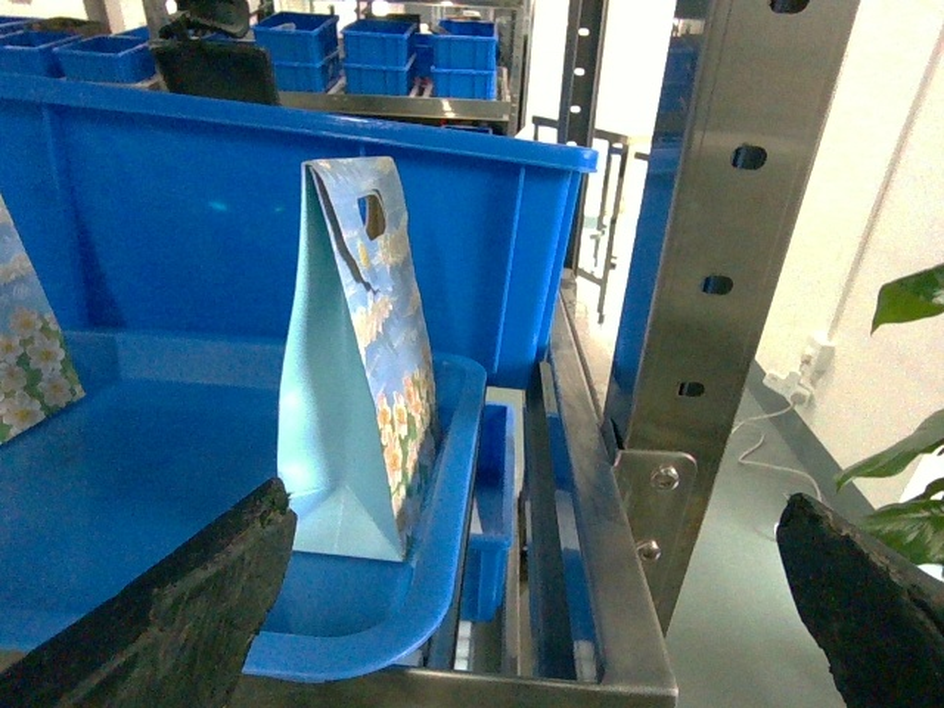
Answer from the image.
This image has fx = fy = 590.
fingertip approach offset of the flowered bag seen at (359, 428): 11 centimeters
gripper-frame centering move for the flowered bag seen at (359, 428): left by 6 centimeters; down by 7 centimeters
